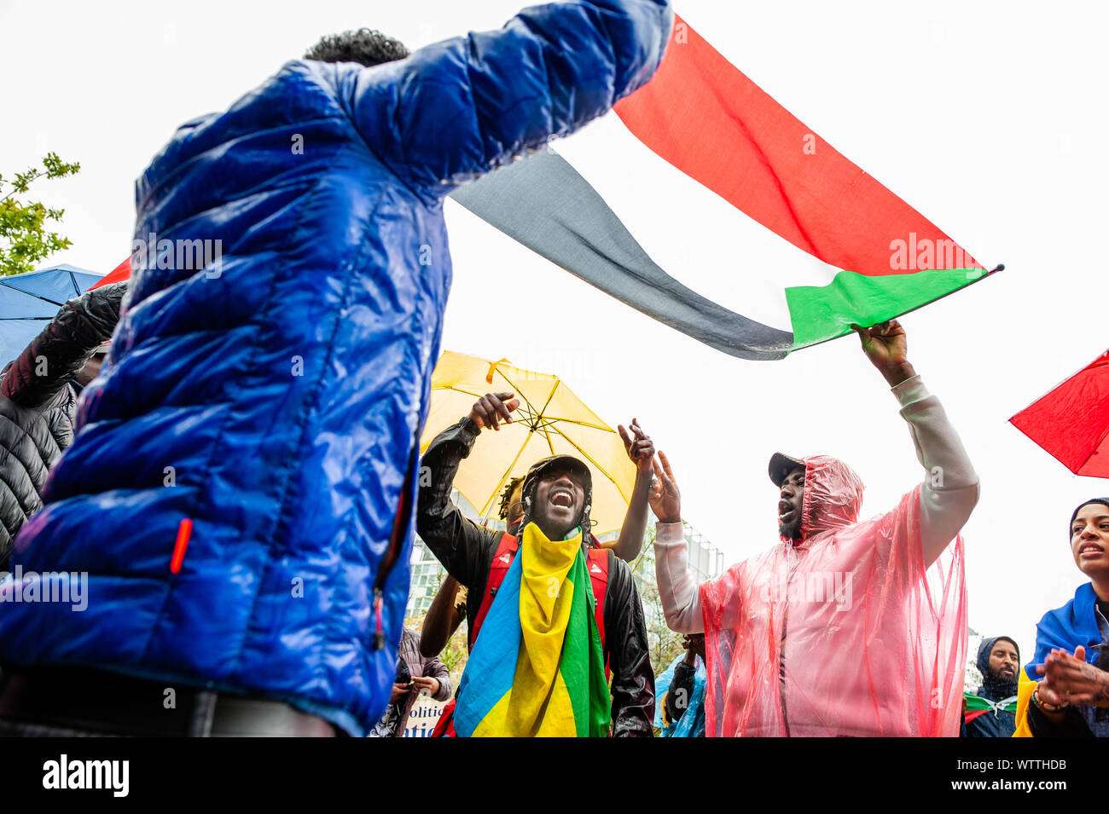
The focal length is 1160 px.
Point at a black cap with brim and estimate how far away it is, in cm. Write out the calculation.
Location: (562, 461)
Opposite edges: (528, 470), (592, 473)
Span in the image = sqrt((592 - 528)**2 + (473 - 470)**2) = 64 px
Physical span ~ 19.9 cm
Distance from the camera = focal length * physical span / span in the image = 1160 * 19.9 / 64 = 360.7 cm
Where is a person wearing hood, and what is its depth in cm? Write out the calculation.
Location: (836, 589)
Opposite edges: (757, 736), (939, 403)
Span in the image = sqrt((939 - 757)**2 + (736 - 403)**2) = 379 px
Physical span ~ 101.6 cm
Distance from the camera = focal length * physical span / span in the image = 1160 * 101.6 / 379 = 311.0 cm
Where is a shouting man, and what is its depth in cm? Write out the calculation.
Location: (540, 599)
Opposite edges: (477, 403), (587, 736)
Span in the image = sqrt((587 - 477)**2 + (736 - 403)**2) = 351 px
Physical span ~ 97.6 cm
Distance from the camera = focal length * physical span / span in the image = 1160 * 97.6 / 351 = 322.6 cm
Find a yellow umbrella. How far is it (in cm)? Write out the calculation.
Location: (527, 435)
Opposite edges: (432, 384), (631, 488)
Span in the image = sqrt((631 - 432)**2 + (488 - 384)**2) = 225 px
Physical span ~ 96.3 cm
Distance from the camera = focal length * physical span / span in the image = 1160 * 96.3 / 225 = 496.5 cm
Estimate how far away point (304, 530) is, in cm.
165.5
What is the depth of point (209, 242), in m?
1.788
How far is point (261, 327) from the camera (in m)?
1.714
